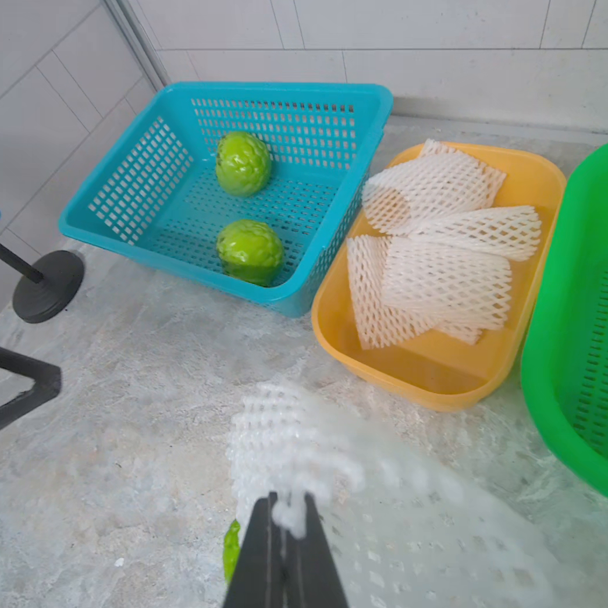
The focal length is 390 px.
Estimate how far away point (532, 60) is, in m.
0.426
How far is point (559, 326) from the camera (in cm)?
25.9
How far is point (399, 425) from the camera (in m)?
0.348
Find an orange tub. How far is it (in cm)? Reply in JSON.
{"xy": [438, 370], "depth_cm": 35.6}
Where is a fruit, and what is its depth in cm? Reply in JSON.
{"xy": [244, 164], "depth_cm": 49.8}
